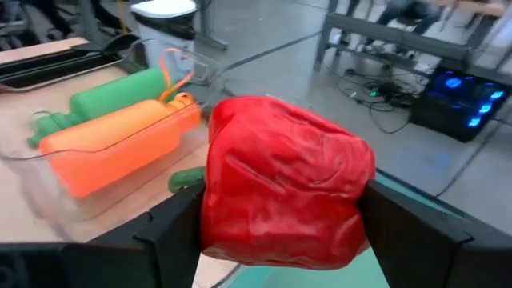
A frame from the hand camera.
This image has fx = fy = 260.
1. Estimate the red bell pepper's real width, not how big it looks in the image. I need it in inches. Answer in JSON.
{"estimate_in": 2.0}
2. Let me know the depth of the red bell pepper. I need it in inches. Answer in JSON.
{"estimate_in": 3.0}
